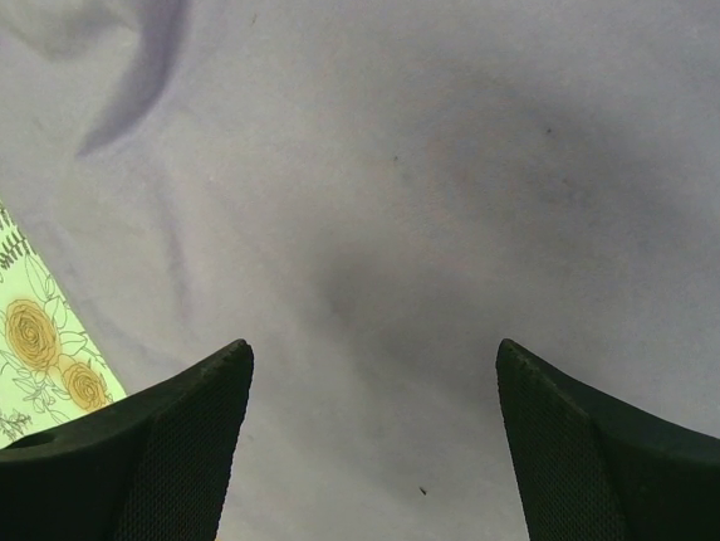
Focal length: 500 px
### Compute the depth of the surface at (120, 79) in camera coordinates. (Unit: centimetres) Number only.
20.1

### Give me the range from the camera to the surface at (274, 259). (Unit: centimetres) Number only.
19.3

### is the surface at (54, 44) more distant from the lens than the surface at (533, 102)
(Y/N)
Y

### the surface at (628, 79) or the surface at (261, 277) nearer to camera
surface at (628, 79)

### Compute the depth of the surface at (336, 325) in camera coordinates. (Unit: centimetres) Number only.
18.8

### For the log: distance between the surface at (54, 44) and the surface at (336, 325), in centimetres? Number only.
16.3

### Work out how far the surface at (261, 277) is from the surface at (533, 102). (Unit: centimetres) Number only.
11.6

